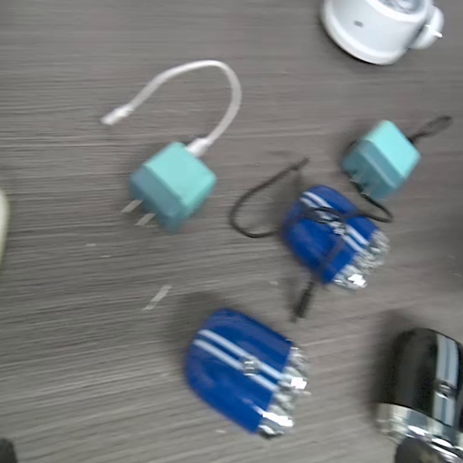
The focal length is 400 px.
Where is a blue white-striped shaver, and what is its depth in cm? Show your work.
Pixel: (244, 371)
Endpoints: (192, 339), (295, 402)
Size in the image = √((295 - 192)² + (402 - 339)²) = 121 px
True size ≈ 6.7 cm
Depth = focal length × true size / size in the image = 400 × 6.7 / 121 = 22.1 cm
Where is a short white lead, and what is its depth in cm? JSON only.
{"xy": [233, 106], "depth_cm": 33.9}
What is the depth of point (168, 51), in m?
0.351
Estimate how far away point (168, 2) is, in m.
0.374
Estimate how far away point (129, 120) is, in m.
0.316
